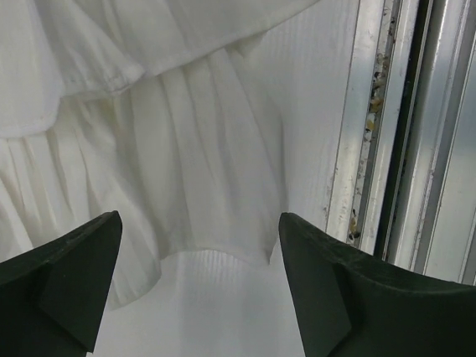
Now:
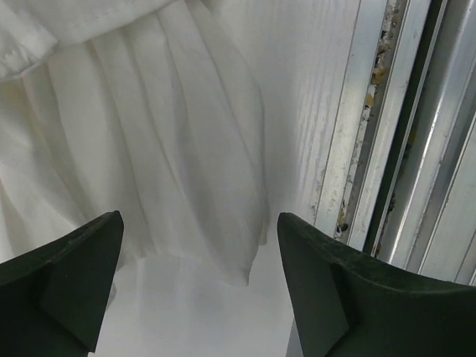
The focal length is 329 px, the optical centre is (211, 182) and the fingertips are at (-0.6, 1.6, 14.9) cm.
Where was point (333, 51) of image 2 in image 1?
[336, 85]
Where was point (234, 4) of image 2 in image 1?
[260, 52]
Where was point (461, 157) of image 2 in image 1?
[447, 168]
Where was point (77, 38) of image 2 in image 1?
[154, 72]
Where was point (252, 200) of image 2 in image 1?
[274, 198]
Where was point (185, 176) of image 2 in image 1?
[221, 175]
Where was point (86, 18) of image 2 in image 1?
[161, 60]
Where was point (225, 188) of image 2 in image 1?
[252, 188]
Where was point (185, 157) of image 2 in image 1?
[221, 160]
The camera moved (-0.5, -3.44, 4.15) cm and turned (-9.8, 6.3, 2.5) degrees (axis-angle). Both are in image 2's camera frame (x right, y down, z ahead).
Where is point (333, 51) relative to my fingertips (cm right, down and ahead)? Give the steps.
In image 1: (336, 85)
Lens distortion: small
With the camera's turn undone = (336, 85) rotated by (9.8, -6.3, -2.5) degrees = (297, 20)
Shift in x = 297 - 333 = -36 px
Pixels from centre = 297 - 211 = 86 px
Depth = (focal length * move right - pixels from centre * move ahead) / shift = (329 * (-0.5) - 86 * 4.15) / (-36) = (-164.5 - 356.9) / (-36) = -521.4 / (-36) = 14.5 cm
Right of the camera = (x - centre x) * depth / focal length = (333 - 211) * 14.5 / 329 = 5.4 cm
Down from the camera = (y - centre y) * depth / focal length = (51 - 182) * 14.5 / 329 = -5.8 cm
From the fingertips = (right, down, depth) - fingertips = (5.4, -5.8, 14.5) - (-0.6, 1.6, 14.9) = (6.0, -7.4, -0.4) cm
Between the fingers? no
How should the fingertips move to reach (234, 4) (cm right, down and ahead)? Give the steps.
In image 1: (260, 52)
Lens distortion: small
With the camera's turn undone = (260, 52) rotated by (9.8, -6.3, -2.5) degrees = (219, -18)
Shift in y = -18 - 4 = -22 px
Pixels from centre = -18 - 182 = -200 px
Depth = (focal length * move down - pixels from centre * move ahead) / shift = (329 * (-3.44) - (-200) * 4.15) / (-22) = (-1131.76 - (-830)) / (-22) = -301.76 / (-22) = 13.7 cm
Right of the camera = (x - centre x) * depth / focal length = (234 - 211) * 13.7 / 329 = 1.0 cm
Down from the camera = (y - centre y) * depth / focal length = (4 - 182) * 13.7 / 329 = -7.4 cm
From the fingertips = (right, down, depth) - fingertips = (1.0, -7.4, 13.7) - (-0.6, 1.6, 14.9) = (1.6, -9.0, -1.2) cm
Between the fingers? no
